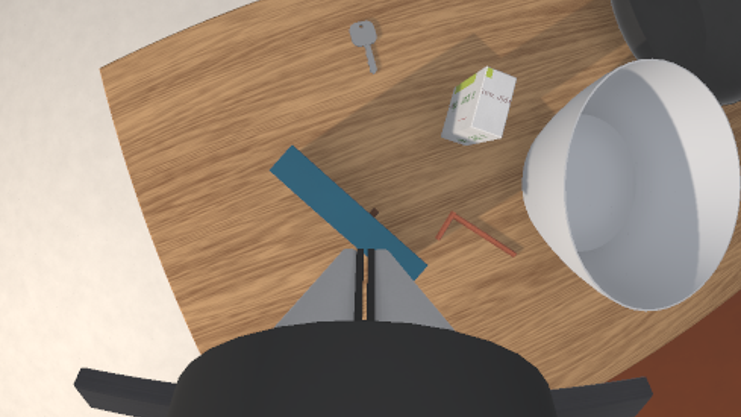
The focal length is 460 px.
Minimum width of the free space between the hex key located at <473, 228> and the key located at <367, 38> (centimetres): 15 cm
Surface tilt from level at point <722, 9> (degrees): 45 degrees
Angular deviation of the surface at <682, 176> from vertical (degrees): 13 degrees
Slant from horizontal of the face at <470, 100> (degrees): 90 degrees
